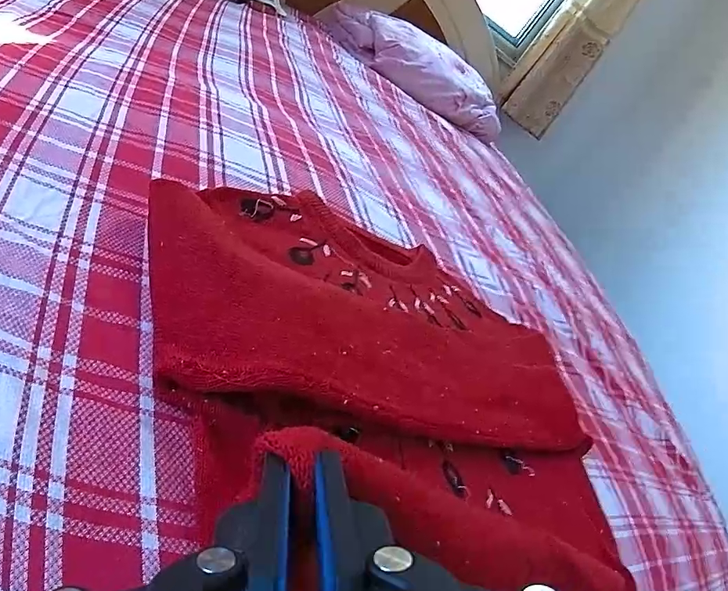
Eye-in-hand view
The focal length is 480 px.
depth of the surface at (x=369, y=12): It's about 54 inches away.
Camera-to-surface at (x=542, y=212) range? 51 inches or so.
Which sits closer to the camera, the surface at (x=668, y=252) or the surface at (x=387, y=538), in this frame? The surface at (x=387, y=538) is in front.
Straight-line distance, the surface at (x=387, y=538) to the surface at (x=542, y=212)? Roughly 53 inches in a straight line.
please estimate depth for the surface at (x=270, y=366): Close to 10 inches.
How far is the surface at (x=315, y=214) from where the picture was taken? Depth: 17 inches.
